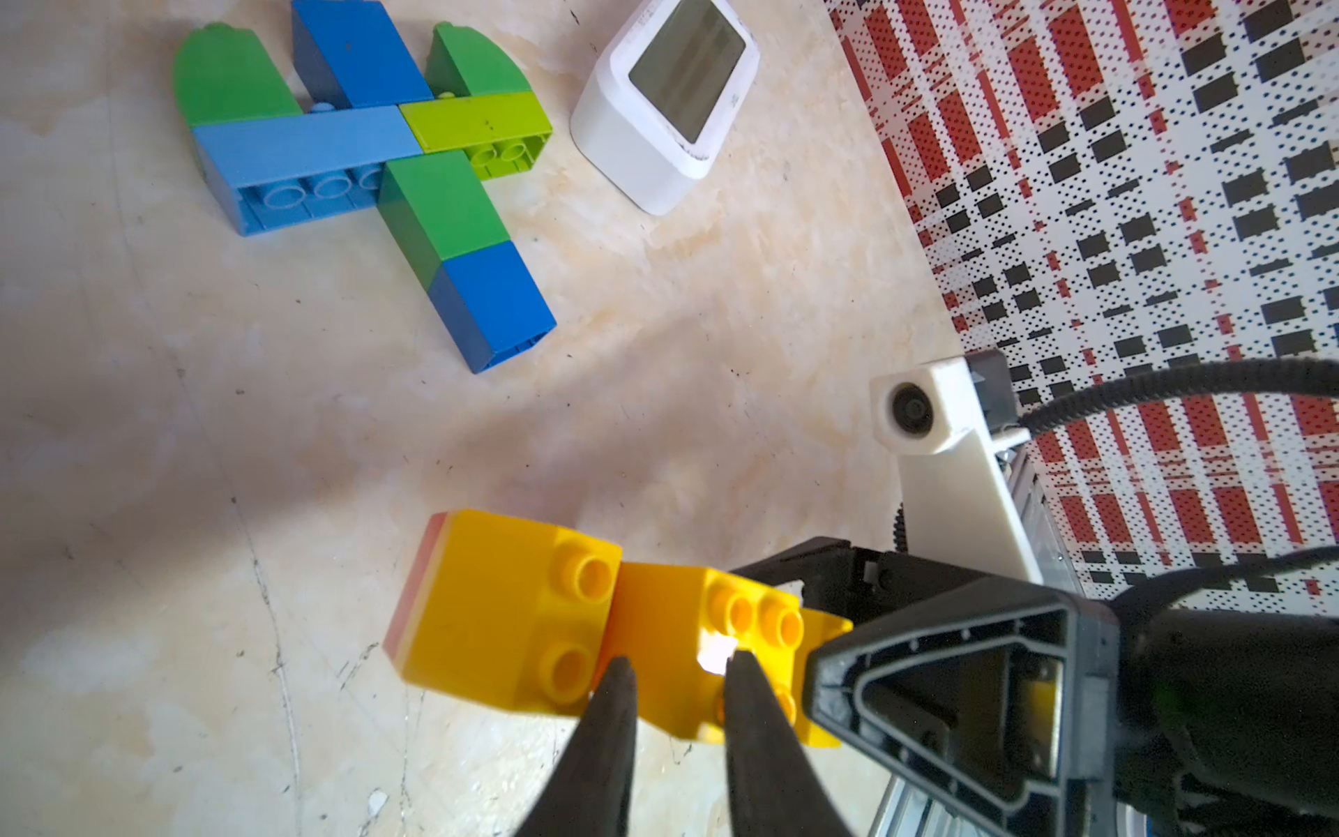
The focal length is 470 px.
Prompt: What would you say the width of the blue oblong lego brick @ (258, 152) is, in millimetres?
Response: 20 millimetres.

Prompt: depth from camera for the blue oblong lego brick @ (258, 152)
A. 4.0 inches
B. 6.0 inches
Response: B

